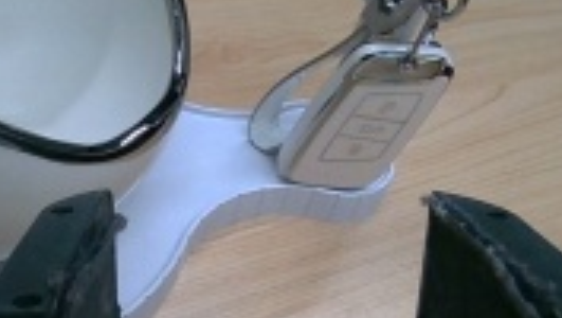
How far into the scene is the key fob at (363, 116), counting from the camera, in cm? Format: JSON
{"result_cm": 24.3}
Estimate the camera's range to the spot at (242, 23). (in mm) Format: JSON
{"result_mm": 373}
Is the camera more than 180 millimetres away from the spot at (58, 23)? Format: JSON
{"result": true}
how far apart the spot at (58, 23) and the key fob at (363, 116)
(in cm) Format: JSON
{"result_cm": 11.1}
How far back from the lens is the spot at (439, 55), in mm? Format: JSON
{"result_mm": 234}
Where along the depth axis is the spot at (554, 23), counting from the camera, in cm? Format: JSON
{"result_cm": 48.0}
